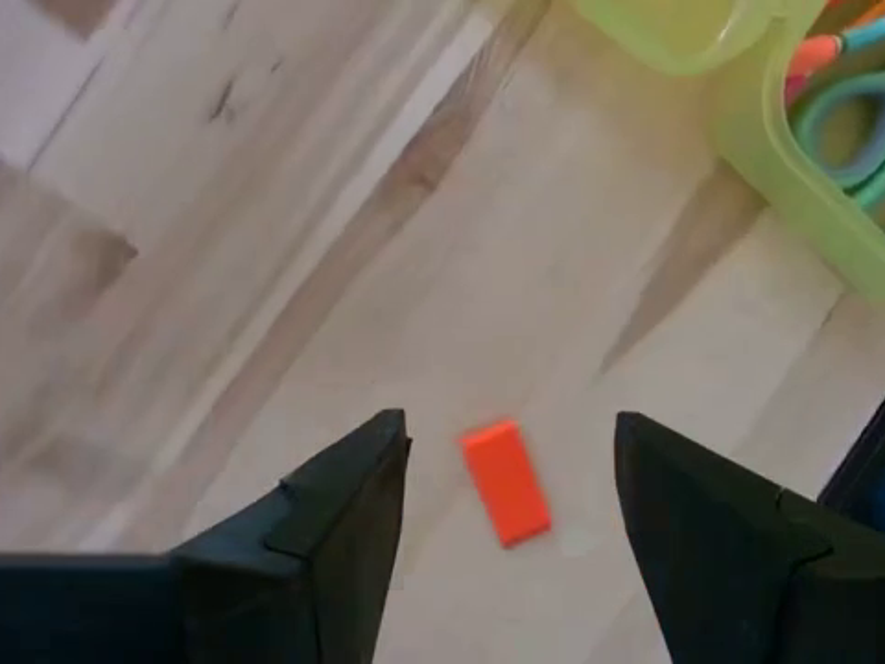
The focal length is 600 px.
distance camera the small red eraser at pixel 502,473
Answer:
212 mm
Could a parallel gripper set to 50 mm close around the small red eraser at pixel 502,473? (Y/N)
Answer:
Y
